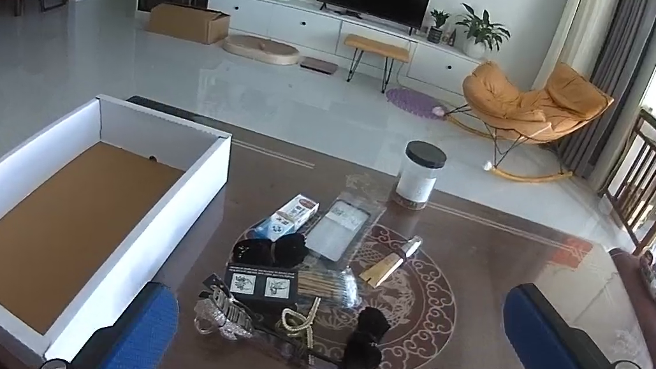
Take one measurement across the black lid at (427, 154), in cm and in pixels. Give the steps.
Physical size ≈ 8.3 cm
Edge pixels: (407, 145), (444, 163)
Size in the image = √((444 − 407)² + (163 − 145)²) = 41 px
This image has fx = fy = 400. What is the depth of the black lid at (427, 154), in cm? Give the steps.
Distance = focal length × physical size / size in the image = 400 × 8.3 / 41 = 81.0 cm
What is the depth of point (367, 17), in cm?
315.8
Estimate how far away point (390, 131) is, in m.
2.447
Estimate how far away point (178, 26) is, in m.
3.025
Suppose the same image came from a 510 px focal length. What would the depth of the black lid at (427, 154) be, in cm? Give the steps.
Distance = focal length × physical size / size in the image = 510 × 8.3 / 41 = 103.2 cm
